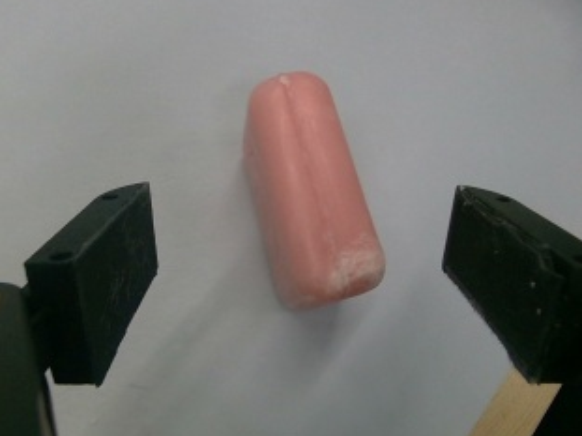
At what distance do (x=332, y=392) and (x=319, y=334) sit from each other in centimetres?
2.3

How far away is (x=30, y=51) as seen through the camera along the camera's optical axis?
0.601 ft

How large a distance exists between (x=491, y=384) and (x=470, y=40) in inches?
6.90

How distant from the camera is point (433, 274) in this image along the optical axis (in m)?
0.183

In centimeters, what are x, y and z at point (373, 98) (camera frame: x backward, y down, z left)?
(-20.4, -6.0, -4.1)

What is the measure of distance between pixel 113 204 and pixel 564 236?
0.095 meters

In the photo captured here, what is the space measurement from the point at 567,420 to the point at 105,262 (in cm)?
19.0

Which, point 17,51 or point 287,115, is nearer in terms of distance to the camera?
point 287,115

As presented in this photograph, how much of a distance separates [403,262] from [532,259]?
10.4 centimetres

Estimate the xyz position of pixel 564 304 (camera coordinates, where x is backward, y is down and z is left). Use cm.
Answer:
(-7.3, 1.5, -4.8)

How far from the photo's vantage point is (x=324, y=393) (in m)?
0.161

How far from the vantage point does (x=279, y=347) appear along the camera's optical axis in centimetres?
16.3

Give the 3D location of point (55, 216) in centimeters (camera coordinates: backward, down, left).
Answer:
(-16.4, -0.1, 9.8)

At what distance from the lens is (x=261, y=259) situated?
0.172 metres

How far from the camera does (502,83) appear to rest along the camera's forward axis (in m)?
0.220

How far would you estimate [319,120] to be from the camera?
0.134 m

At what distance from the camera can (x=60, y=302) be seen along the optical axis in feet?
0.232

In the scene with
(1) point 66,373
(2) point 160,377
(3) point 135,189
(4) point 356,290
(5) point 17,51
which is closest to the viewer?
(1) point 66,373

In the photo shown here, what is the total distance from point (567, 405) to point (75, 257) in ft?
0.644

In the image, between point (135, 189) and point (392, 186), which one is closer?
point (135, 189)

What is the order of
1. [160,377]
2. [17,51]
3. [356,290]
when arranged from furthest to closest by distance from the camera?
[17,51] → [160,377] → [356,290]

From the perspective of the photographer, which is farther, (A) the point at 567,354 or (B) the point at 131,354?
(B) the point at 131,354

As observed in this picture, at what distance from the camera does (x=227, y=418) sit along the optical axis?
0.501 ft
